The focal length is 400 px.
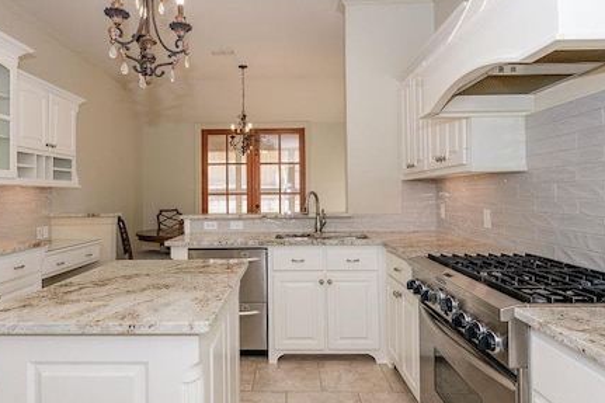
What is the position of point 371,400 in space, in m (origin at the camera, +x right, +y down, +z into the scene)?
(0.42, 1.24, 2.53)

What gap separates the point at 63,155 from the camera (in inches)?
139

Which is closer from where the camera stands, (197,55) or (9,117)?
(9,117)

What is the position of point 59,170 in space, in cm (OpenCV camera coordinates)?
(-229, -29, 357)

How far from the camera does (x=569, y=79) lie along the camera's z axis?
190cm

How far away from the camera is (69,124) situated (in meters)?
3.64

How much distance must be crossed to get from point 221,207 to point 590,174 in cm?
582

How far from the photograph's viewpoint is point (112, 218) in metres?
4.04

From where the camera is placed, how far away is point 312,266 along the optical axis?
9.96ft

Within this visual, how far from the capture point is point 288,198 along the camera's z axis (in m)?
7.12

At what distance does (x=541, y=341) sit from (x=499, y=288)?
323mm

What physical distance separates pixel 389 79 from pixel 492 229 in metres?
1.59

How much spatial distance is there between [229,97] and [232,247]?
3.81 meters

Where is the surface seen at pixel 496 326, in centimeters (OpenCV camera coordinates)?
(61, 40, 133)

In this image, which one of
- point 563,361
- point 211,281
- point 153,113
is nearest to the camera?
point 563,361

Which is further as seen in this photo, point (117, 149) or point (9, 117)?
point (117, 149)

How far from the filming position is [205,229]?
11.5 feet

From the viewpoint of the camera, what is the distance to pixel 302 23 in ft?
12.6

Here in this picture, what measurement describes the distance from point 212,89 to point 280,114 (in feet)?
4.26

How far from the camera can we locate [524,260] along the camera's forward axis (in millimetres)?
2039

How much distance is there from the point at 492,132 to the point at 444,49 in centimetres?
74

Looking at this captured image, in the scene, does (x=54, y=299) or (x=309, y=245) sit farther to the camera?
(x=309, y=245)

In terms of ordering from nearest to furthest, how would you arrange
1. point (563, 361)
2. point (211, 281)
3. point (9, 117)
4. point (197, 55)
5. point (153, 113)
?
point (563, 361) < point (211, 281) < point (9, 117) < point (197, 55) < point (153, 113)
